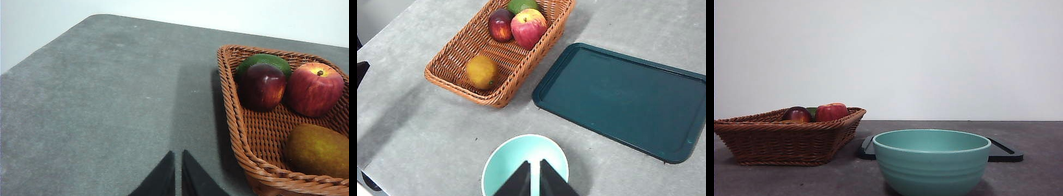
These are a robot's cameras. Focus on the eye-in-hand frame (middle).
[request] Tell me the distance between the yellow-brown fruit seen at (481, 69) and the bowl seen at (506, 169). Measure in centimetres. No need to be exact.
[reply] about 20 centimetres
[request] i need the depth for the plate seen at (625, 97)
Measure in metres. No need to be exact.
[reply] about 0.48 metres
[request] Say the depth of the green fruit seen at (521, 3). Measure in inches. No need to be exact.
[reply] about 24 inches
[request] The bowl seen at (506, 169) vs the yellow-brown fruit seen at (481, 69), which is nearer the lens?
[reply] the bowl
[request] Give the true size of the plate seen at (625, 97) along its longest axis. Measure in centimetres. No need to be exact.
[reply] about 27 centimetres
